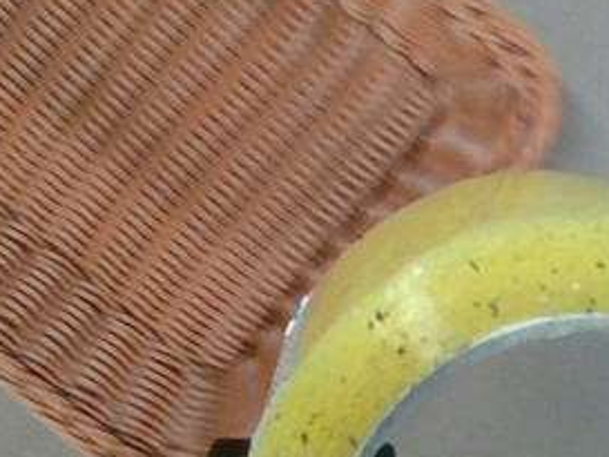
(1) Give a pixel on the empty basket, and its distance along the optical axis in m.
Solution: <39, 99>, 0.404 m
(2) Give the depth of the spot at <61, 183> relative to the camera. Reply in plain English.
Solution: 0.410 m from the camera.
